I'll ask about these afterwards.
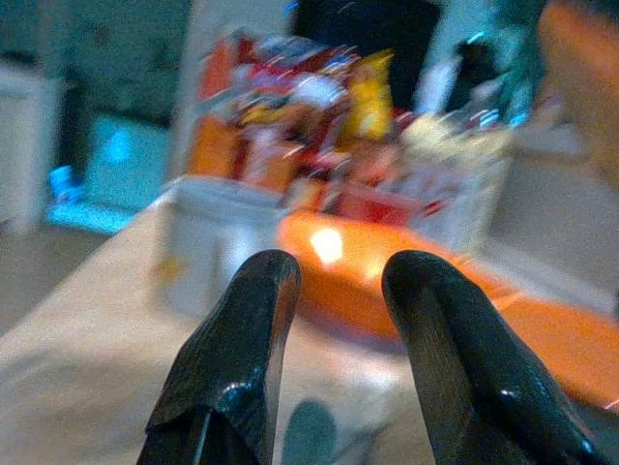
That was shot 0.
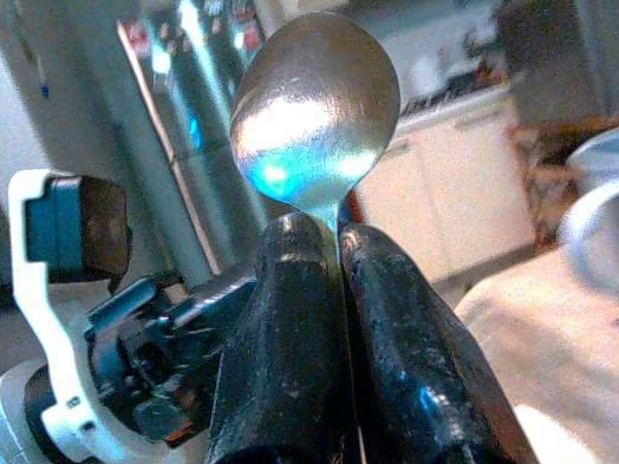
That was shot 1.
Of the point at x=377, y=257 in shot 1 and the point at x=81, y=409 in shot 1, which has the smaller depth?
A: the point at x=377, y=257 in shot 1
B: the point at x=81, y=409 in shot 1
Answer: A
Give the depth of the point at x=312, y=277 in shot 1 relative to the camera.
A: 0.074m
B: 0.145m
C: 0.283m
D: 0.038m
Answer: A
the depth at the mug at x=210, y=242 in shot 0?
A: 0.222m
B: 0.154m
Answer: A
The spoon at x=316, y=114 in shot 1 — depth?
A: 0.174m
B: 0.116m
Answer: B
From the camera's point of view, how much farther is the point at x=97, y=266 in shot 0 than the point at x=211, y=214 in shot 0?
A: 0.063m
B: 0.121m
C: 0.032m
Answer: A
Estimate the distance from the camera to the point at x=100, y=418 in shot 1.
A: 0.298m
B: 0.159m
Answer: B
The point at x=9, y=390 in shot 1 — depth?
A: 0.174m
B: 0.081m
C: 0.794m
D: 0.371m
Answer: A
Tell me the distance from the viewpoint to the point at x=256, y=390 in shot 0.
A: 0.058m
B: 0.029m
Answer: A
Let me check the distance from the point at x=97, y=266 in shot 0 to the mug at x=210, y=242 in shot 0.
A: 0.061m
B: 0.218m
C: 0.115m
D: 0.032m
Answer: C
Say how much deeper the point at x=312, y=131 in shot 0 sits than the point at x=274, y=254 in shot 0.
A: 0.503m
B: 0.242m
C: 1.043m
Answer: A
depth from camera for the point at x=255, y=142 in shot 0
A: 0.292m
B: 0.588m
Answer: B
